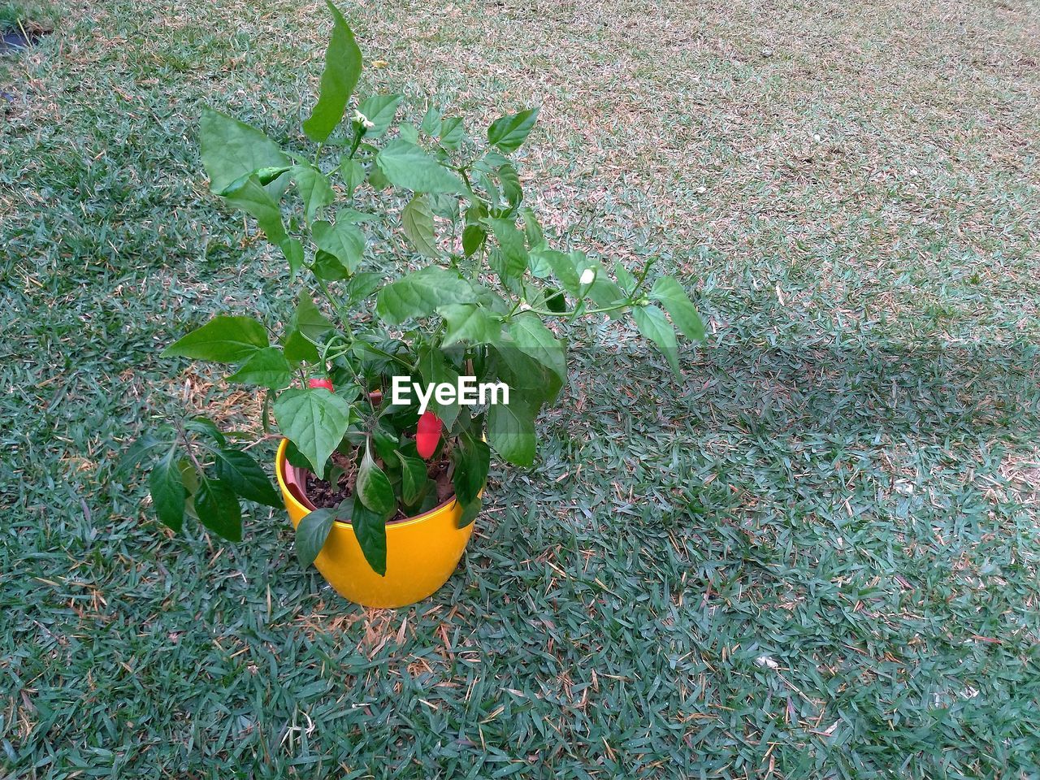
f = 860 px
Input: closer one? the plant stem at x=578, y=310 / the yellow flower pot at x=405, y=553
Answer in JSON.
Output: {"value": "plant stem"}
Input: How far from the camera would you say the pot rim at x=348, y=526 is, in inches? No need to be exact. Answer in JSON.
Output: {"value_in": 30}
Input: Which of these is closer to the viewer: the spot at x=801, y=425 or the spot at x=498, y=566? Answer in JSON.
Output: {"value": "spot at x=498, y=566"}
